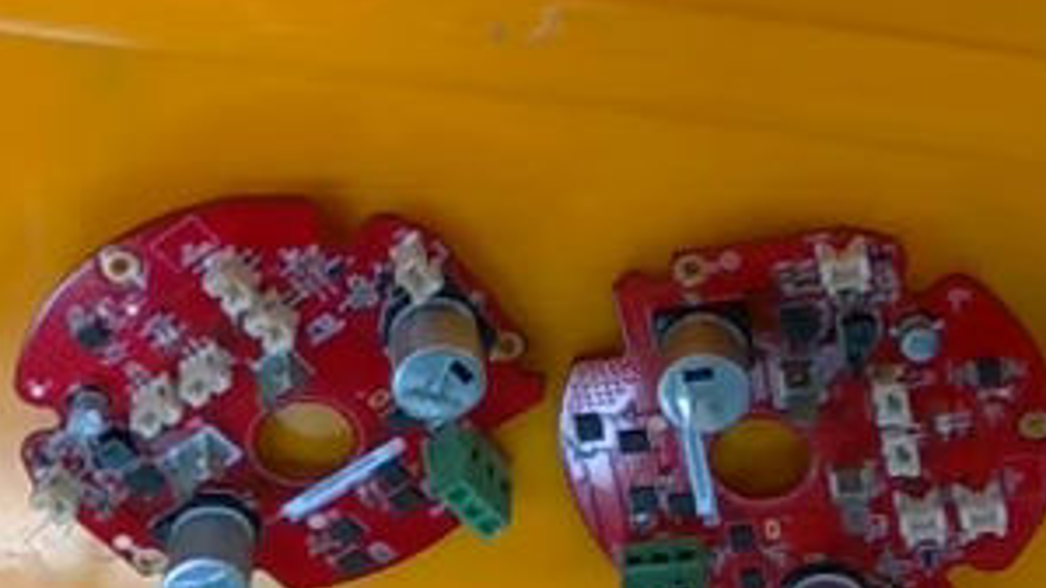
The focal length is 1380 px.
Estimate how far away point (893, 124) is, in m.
0.173
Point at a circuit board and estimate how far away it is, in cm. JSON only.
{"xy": [162, 365], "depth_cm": 24.3}
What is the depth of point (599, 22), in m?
0.167
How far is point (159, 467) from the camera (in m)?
0.255
